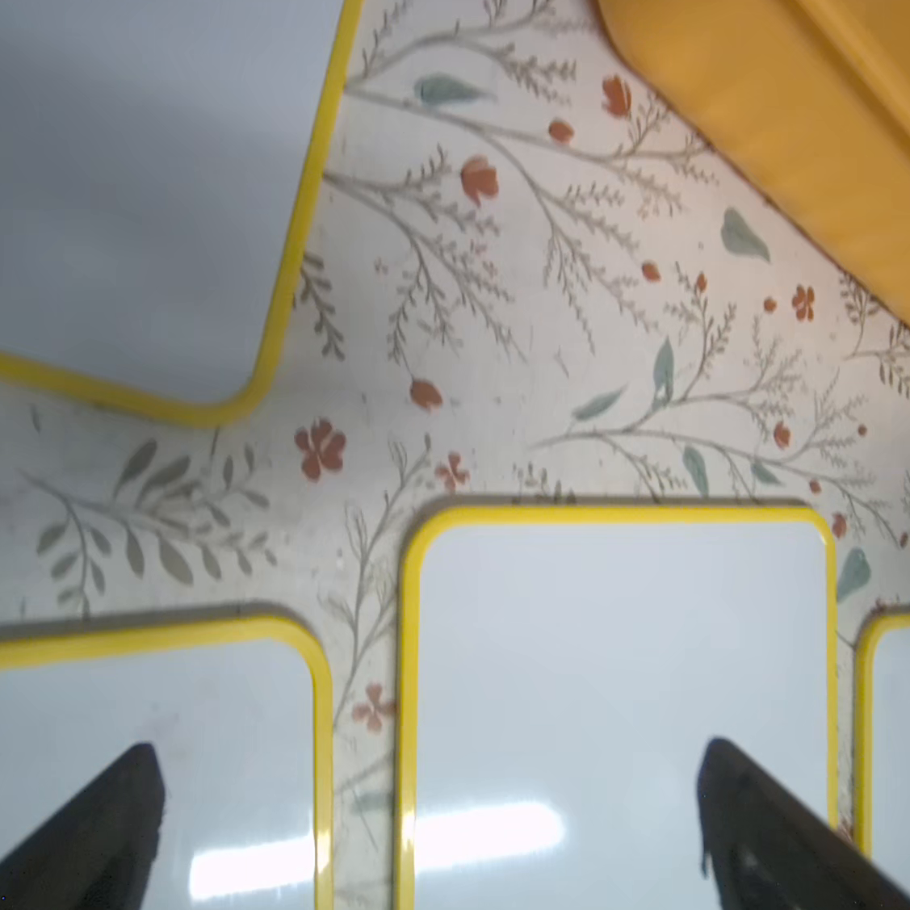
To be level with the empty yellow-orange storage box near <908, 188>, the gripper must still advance 0.157m.
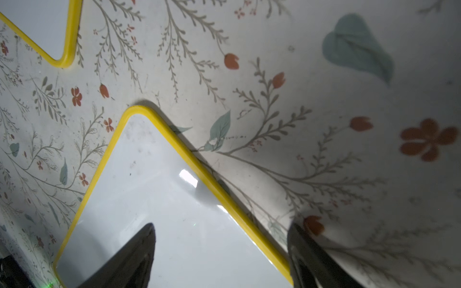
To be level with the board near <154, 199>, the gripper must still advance 0.034m.
